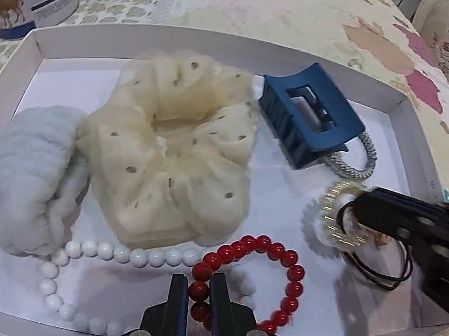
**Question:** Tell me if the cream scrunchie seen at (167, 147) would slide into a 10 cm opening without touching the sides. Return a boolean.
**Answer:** true

